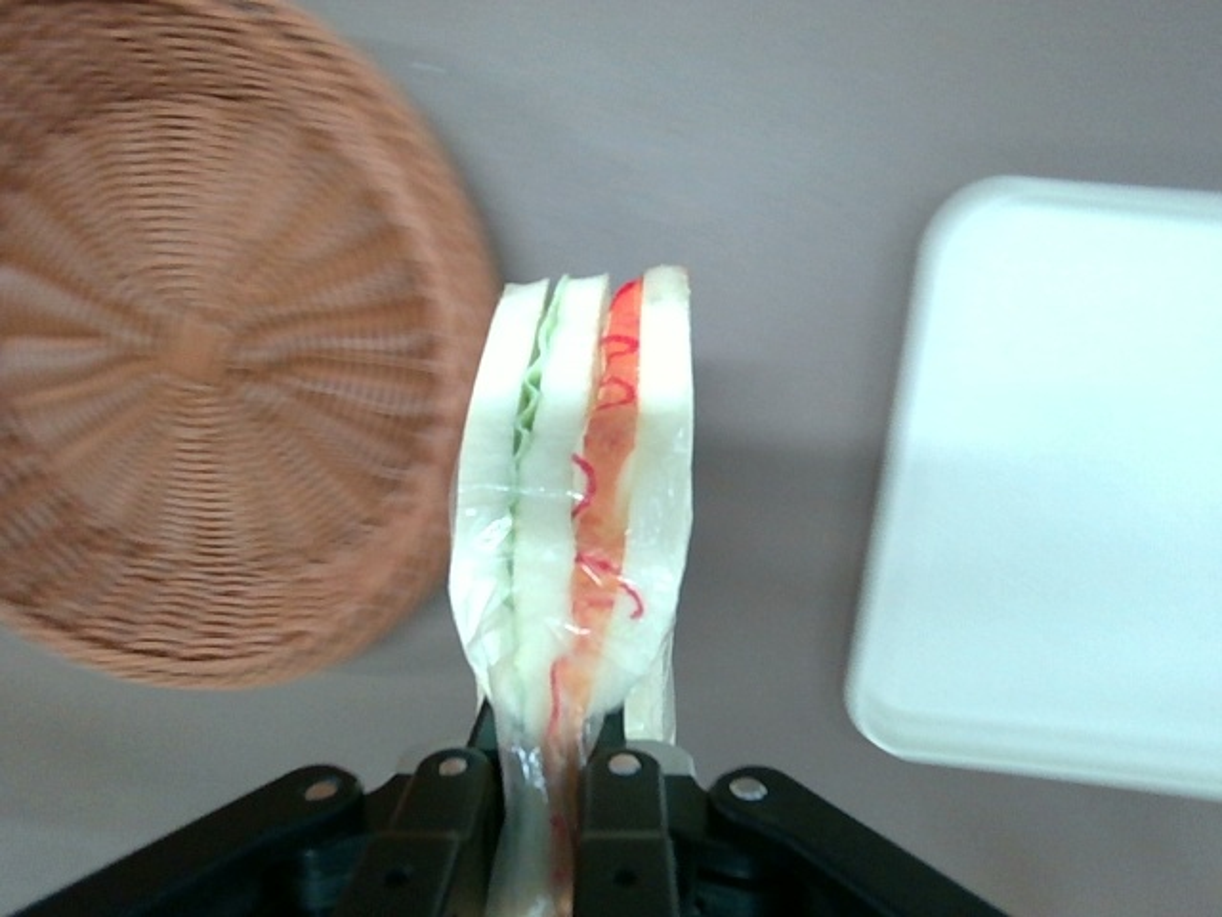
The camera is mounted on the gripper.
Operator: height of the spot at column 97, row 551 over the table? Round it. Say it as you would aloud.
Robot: two centimetres
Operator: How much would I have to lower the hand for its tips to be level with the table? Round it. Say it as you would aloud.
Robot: nineteen centimetres
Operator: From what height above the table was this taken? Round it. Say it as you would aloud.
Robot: thirty-four centimetres
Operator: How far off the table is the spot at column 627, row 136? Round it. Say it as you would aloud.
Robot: zero centimetres
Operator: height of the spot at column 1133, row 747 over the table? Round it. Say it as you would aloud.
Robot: zero centimetres
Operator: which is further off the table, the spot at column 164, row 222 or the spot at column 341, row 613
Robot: the spot at column 341, row 613
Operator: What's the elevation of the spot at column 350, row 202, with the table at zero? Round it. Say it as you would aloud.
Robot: two centimetres
